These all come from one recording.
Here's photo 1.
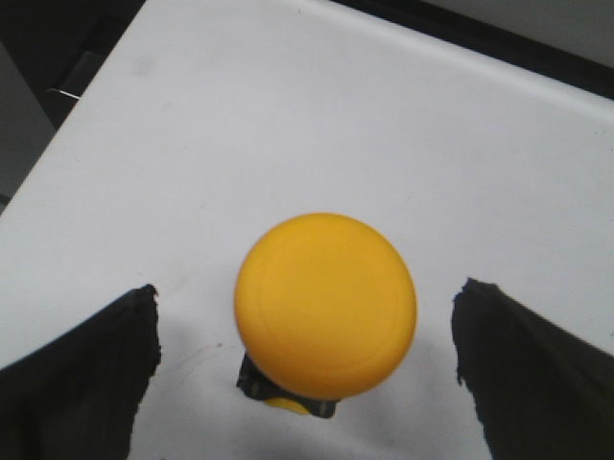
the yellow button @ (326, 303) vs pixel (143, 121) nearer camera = the yellow button @ (326, 303)
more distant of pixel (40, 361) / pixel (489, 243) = pixel (489, 243)
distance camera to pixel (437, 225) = 19.2 centimeters
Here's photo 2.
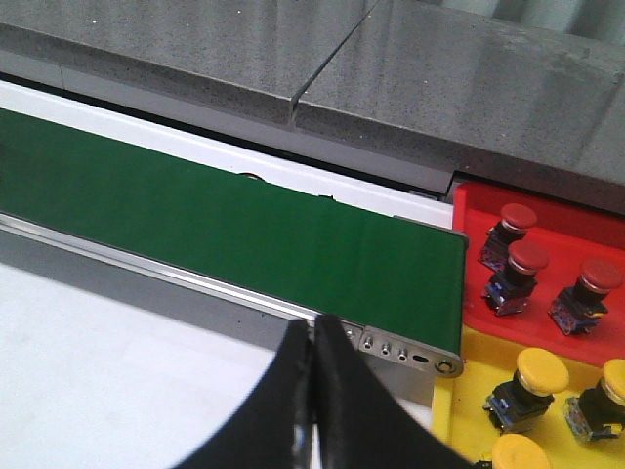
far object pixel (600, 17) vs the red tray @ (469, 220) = pixel (600, 17)
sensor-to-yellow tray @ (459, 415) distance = 40.9 centimeters
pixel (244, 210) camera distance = 47.5 centimeters
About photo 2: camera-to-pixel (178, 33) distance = 74.4 centimeters
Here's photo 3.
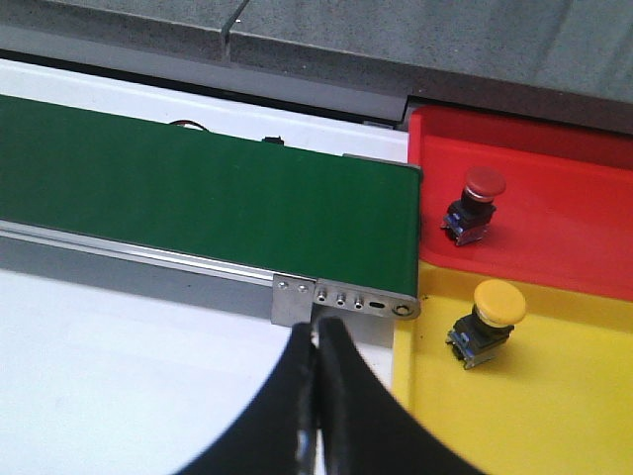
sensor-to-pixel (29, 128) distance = 45.4 centimeters
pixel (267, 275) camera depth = 37.3 centimeters
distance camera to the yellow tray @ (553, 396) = 39.1 centimeters
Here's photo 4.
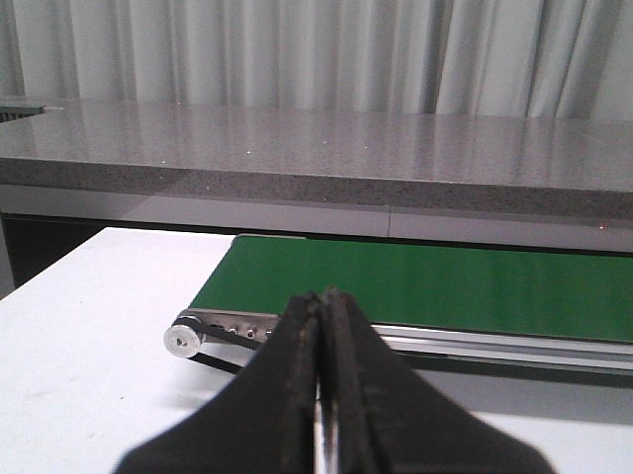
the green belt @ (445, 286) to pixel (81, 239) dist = 57.8 centimeters
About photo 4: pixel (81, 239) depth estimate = 75.2 centimeters
